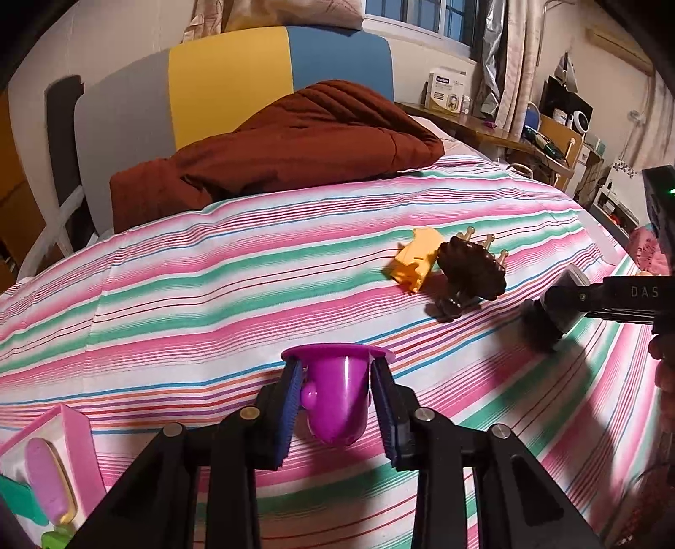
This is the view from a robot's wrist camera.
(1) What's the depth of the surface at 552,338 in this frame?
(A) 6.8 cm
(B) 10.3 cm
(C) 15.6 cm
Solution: C
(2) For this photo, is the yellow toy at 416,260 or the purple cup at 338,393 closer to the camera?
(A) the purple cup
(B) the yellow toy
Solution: A
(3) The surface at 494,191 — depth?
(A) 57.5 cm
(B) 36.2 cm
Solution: B
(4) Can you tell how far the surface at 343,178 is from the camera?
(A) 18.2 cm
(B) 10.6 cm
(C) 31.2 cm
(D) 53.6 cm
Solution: C
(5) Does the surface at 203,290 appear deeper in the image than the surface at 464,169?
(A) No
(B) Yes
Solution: A
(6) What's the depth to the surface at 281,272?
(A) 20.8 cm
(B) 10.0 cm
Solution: A
